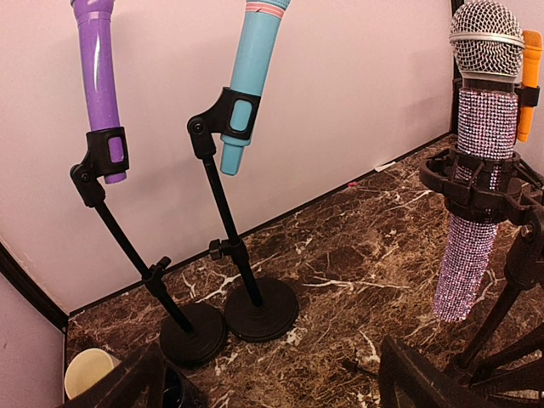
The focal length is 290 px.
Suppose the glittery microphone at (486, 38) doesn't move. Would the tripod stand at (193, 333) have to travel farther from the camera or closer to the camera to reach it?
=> Closer.
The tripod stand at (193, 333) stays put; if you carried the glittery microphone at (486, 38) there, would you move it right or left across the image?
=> Left.
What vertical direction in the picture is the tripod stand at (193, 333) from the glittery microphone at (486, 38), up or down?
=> Down.
